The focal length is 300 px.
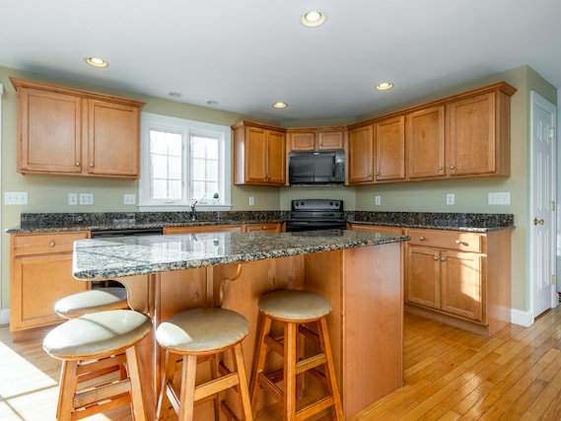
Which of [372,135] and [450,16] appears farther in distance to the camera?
[372,135]

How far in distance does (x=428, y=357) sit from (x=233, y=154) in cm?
317

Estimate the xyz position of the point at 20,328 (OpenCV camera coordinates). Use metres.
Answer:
(-2.07, 0.94, 2.27)

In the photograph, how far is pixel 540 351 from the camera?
90.6 inches

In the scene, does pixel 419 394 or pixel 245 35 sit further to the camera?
pixel 245 35

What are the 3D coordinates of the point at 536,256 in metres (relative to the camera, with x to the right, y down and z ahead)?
(2.41, 0.44, 2.92)

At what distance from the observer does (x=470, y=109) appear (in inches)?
114

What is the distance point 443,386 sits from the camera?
6.02ft

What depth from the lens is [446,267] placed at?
2.77m

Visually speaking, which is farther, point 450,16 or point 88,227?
point 88,227

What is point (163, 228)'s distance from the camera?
2.97 meters

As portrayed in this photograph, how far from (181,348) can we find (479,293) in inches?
99.9

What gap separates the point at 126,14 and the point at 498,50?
2.91 m

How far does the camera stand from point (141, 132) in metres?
3.37

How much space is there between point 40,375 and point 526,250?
13.0ft

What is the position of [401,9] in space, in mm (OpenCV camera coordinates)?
(789, -1318, 1985)

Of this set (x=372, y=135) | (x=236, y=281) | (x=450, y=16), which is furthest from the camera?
(x=372, y=135)

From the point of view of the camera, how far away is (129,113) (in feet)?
9.98

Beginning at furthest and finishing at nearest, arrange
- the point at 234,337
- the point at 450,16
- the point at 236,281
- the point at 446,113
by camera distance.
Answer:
the point at 446,113, the point at 450,16, the point at 236,281, the point at 234,337

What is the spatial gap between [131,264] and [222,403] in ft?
3.38

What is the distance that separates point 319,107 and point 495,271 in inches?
106

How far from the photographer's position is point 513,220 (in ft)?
9.45

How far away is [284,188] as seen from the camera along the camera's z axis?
181 inches
